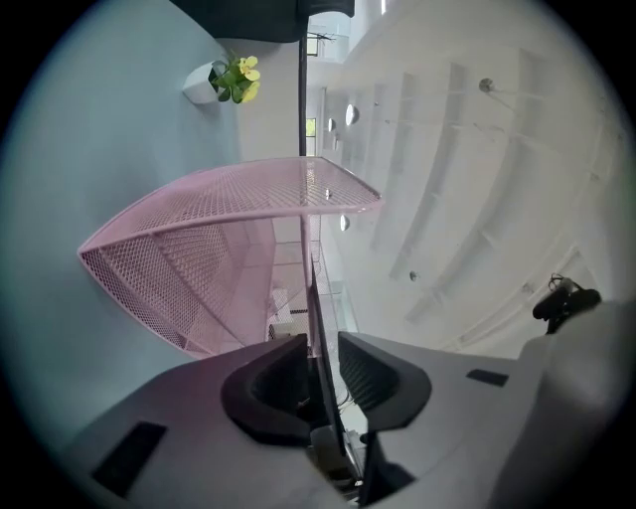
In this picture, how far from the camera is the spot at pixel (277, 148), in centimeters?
53.2cm

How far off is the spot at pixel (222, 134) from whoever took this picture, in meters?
0.347m

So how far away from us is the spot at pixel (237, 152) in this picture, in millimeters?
491mm

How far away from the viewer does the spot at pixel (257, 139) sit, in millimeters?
494mm

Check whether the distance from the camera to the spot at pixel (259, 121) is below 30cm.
no

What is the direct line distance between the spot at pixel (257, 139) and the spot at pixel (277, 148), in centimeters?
9.0cm

